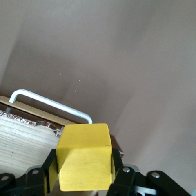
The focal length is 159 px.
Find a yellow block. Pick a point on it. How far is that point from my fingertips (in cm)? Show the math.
Where the fingertips would meet: at (85, 156), depth ~ 16.4 cm
Yellow block: at (84, 157), depth ~ 13.8 cm
Forward = object depth - fingertip depth = 13.8 - 16.4 = -2.6 cm
Right of the fingertips ~ 0.1 cm
Down from the fingertips ~ -0.9 cm
Distance = sqrt(forward**2 + right**2 + down**2) = sqrt((-2.6)**2 + 0.1**2 + (-0.9)**2) = 2.8 cm
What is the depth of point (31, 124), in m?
0.273
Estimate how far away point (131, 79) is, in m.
0.463
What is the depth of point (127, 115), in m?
0.500
